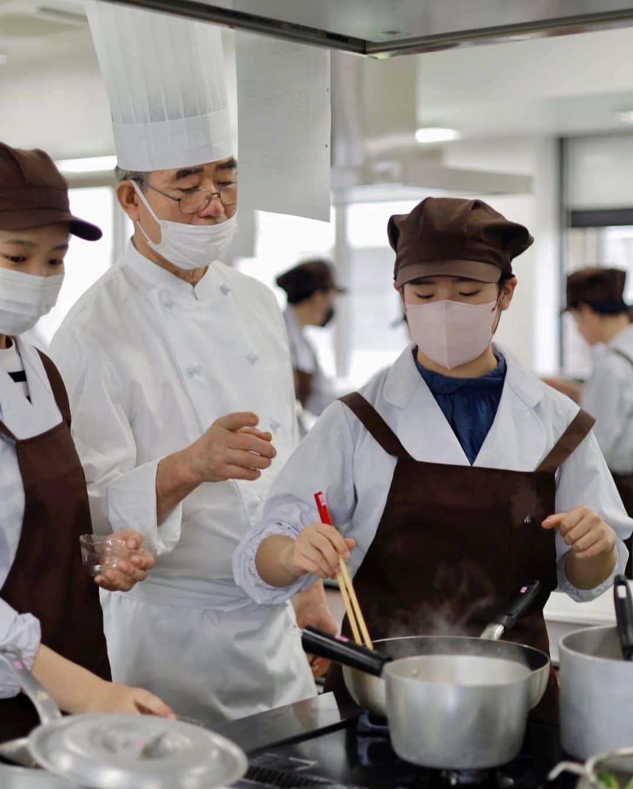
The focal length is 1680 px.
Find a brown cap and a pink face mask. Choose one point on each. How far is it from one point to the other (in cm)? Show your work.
Brown cap: at (455, 241), depth ~ 258.7 cm
Pink face mask: at (451, 330), depth ~ 262.1 cm
Offset in the image plane ~ 13.5 cm
Depth offset = 262.1 - 258.7 = 3.4 cm
Distance = sqrt(offset in the image plane**2 + depth offset**2) = sqrt(13.5**2 + 3.4**2) = 13.9 cm
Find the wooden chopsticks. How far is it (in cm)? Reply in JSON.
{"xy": [346, 585], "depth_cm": 238.9}
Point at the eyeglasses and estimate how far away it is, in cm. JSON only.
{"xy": [201, 197], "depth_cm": 278.9}
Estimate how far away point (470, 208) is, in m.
2.620
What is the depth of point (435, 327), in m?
2.622
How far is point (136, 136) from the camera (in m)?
2.773
